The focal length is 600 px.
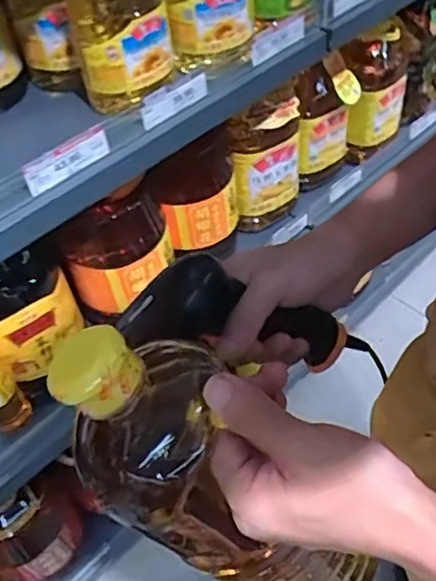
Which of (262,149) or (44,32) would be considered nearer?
(44,32)

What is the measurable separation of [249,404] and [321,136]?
0.875m

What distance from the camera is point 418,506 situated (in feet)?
0.914

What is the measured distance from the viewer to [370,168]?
117.6cm

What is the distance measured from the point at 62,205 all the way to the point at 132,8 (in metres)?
0.225

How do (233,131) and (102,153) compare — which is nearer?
(102,153)

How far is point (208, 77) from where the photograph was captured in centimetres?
72.9

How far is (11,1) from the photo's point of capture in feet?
2.366

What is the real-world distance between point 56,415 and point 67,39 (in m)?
0.513

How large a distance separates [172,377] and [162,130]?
1.432ft

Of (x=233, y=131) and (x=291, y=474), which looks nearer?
(x=291, y=474)

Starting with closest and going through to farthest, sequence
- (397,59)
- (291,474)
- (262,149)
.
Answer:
(291,474) < (262,149) < (397,59)

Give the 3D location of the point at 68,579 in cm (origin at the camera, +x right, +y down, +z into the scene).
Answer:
(-27.2, 53.1, 112.8)

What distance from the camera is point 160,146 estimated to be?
2.322 feet

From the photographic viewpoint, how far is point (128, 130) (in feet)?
2.280

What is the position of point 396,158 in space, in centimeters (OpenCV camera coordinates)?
(37.5, -27.7, 122.3)

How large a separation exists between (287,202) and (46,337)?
50.5cm

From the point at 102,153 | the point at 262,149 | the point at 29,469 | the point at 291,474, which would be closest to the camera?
the point at 291,474

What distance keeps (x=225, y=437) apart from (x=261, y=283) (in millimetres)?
125

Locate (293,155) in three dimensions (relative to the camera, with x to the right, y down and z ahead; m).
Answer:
(0.131, -0.234, 1.021)

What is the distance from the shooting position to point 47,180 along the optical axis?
2.105 ft

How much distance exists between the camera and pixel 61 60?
728 mm

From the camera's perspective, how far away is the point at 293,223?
3.604 ft
